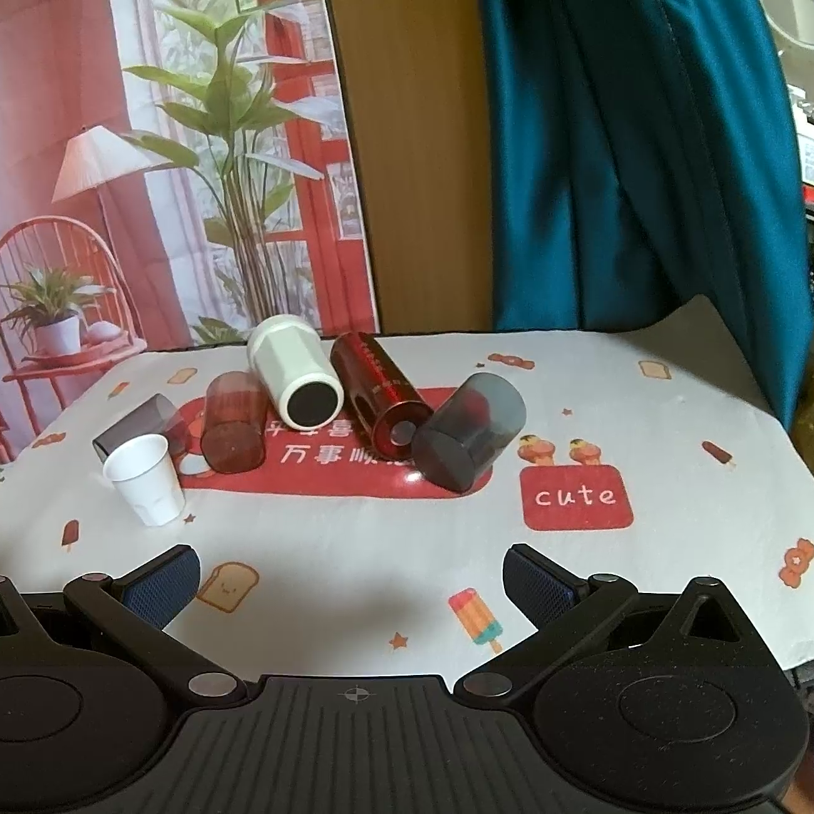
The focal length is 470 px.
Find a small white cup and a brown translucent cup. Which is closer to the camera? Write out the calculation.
Small white cup: at (155, 476), depth ≈ 37.7 cm
Brown translucent cup: at (235, 405), depth ≈ 44.9 cm
Depths: 37.7 < 44.9
Closer: small white cup
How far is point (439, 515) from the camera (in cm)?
37.7
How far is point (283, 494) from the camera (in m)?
0.42
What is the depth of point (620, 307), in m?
0.57
